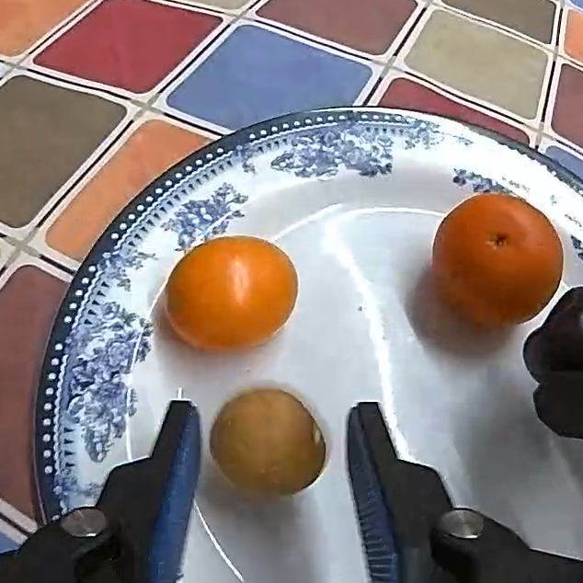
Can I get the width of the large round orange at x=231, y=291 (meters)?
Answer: Maybe 0.036 m.
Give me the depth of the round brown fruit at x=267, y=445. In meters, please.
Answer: It's roughly 0.117 m from the lens.
